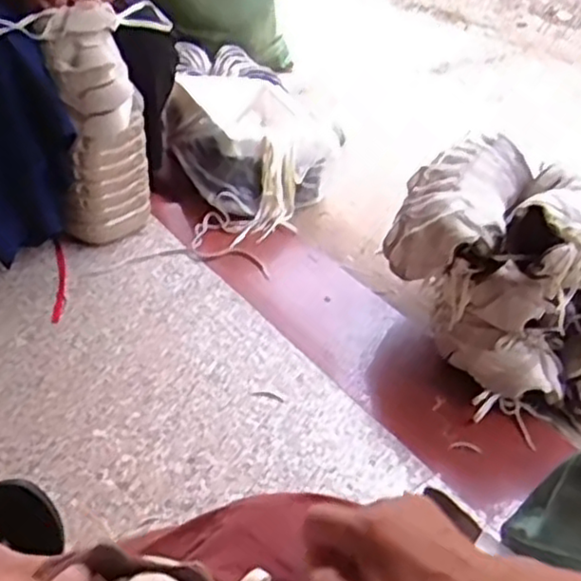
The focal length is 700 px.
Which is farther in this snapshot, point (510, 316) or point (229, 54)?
point (229, 54)

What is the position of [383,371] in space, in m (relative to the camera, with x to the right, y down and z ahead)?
(0.164, 0.143, 1.228)

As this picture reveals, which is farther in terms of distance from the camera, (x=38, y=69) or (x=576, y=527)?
(x=38, y=69)

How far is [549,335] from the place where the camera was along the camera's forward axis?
110.2cm

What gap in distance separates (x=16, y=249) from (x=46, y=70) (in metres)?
0.335

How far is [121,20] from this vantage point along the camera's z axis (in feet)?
4.234

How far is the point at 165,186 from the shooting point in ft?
5.214

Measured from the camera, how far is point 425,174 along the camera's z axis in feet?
3.897

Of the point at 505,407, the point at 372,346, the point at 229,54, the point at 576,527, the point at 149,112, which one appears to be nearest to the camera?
the point at 576,527

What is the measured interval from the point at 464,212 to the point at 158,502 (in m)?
0.603

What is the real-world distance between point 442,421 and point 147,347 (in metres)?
0.508

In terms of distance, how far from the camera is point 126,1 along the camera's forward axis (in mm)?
1323

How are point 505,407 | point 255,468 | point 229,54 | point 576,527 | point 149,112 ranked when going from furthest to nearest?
point 229,54 → point 149,112 → point 505,407 → point 255,468 → point 576,527

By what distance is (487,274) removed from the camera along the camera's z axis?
3.479ft

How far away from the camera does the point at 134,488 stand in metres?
0.971

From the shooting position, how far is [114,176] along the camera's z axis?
1.375 metres

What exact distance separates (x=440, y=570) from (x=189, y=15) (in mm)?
2110

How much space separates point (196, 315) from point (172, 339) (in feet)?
0.238

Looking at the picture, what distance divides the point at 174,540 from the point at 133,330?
0.767m

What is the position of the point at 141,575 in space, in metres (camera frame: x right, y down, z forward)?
(-0.085, 0.165, 0.409)

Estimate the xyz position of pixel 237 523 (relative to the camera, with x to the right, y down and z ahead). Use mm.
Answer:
(-35, 157, 473)

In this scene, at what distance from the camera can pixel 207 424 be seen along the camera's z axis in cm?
106.7

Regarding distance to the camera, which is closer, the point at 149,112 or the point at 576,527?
the point at 576,527
